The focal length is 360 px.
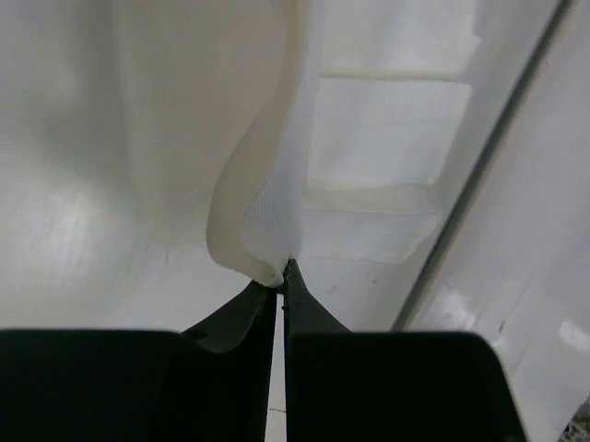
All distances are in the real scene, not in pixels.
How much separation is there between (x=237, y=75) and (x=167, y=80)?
0.036 meters

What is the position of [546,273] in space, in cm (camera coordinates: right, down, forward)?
(28.0, 5.4, 39.9)

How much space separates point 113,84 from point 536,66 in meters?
0.302

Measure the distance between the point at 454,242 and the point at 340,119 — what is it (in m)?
0.161

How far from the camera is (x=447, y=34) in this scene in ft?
0.788

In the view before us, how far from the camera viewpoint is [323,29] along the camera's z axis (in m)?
0.204

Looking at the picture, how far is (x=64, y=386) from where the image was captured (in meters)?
0.031

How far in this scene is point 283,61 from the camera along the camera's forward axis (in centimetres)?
19.9

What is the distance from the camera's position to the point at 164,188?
0.192m

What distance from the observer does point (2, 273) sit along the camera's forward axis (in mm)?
181

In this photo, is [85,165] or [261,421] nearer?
[261,421]

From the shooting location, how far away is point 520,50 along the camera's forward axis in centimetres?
27.2

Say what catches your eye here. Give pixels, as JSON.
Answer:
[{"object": "clothing", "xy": [268, 203]}]

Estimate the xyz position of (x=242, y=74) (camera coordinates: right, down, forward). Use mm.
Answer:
(-28, -80, 193)

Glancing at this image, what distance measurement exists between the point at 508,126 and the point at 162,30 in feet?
0.871

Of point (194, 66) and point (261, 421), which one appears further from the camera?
point (194, 66)

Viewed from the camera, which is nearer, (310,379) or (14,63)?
(310,379)

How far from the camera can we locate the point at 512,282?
37.6cm
